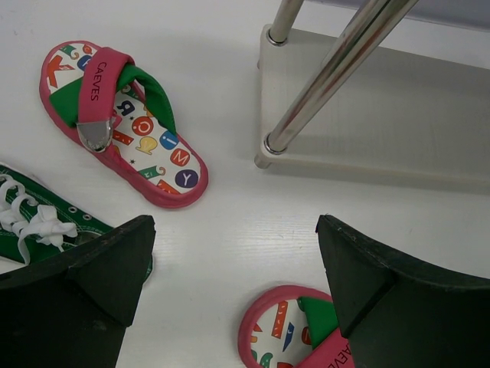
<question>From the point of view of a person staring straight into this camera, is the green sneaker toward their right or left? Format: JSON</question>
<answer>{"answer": "right"}</answer>
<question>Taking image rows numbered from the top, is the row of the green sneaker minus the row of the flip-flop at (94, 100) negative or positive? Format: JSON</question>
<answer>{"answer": "positive"}</answer>
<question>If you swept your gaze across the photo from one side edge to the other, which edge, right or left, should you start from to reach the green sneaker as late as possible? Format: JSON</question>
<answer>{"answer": "right"}</answer>
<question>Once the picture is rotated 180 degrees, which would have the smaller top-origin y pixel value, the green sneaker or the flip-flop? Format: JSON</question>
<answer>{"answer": "the green sneaker"}</answer>
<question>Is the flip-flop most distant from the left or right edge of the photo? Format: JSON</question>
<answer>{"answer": "right"}</answer>
